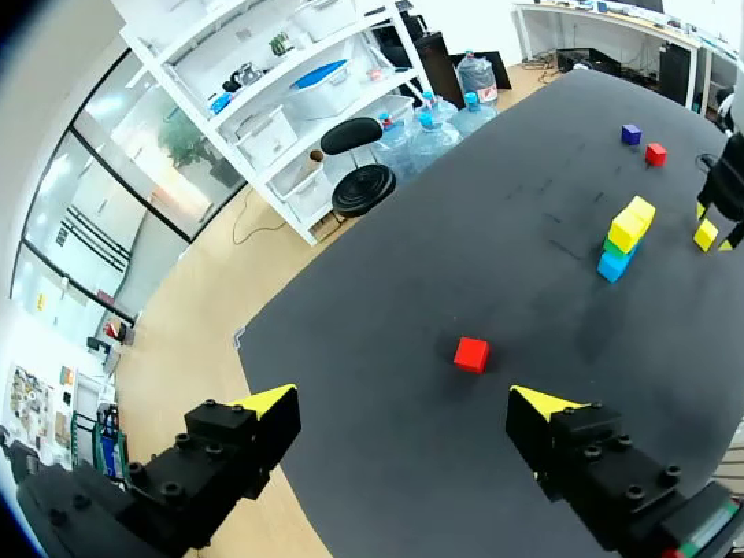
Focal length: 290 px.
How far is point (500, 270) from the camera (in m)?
0.367
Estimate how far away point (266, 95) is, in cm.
130.2
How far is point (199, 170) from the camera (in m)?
2.359
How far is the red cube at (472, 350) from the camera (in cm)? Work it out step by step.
Physical size ≈ 3.6 cm
Endpoints: (467, 370), (476, 338)
Size in the image = √((476 − 467)² + (370 − 338)²) = 33 px
Distance from the camera = focal length × physical size ÷ size in the image = 290 × 3.6 ÷ 33 = 31.6 cm
